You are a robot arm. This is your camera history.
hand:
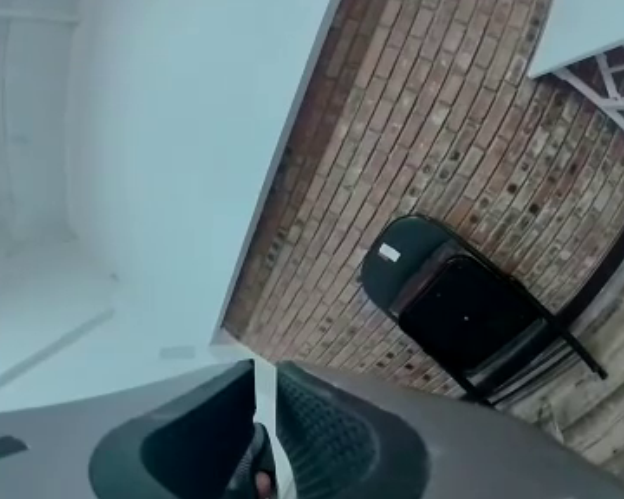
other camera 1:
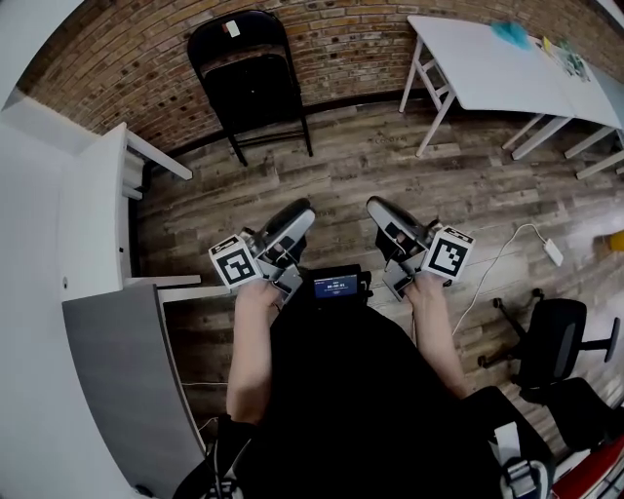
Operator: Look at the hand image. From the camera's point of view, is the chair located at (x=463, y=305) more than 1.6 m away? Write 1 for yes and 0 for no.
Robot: 0
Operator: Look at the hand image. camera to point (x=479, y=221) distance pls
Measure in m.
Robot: Depth: 0.880 m.
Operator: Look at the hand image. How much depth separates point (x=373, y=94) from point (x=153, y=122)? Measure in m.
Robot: 0.155 m behind.
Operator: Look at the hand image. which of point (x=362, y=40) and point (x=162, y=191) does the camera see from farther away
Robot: Point (x=162, y=191) lies farther out.
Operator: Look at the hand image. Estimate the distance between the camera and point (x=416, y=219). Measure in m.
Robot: 0.882 m, roughly.
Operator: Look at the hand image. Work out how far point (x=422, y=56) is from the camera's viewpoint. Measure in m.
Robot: It's about 0.726 m away.
